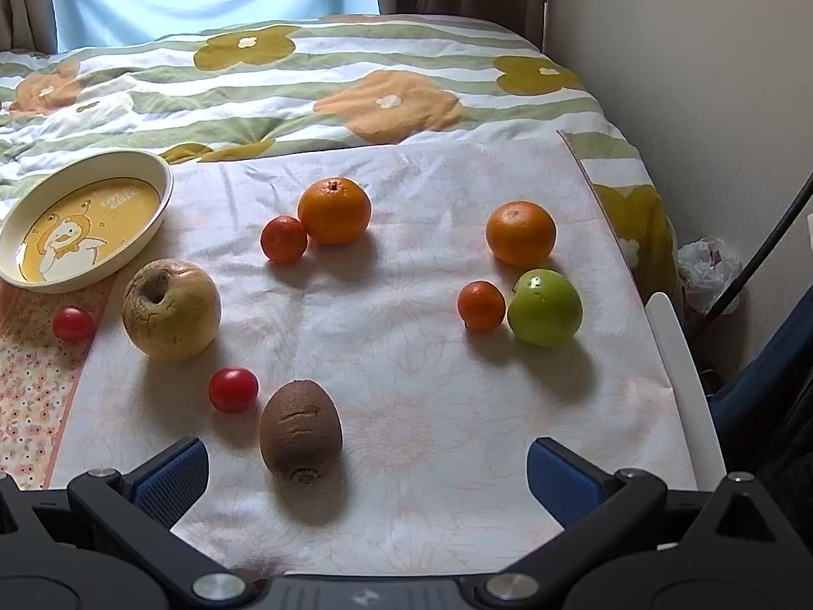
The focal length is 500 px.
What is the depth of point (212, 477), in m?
0.298
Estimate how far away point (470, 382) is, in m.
0.341
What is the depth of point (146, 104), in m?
0.968
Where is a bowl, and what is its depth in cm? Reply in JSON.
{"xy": [23, 260], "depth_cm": 41.6}
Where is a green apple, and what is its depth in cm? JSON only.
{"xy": [545, 307], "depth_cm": 32.8}
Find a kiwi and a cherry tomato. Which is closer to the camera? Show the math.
Kiwi: at (301, 426), depth ≈ 28.4 cm
Cherry tomato: at (232, 390), depth ≈ 31.5 cm
Comparison: 28.4 < 31.5
Answer: kiwi
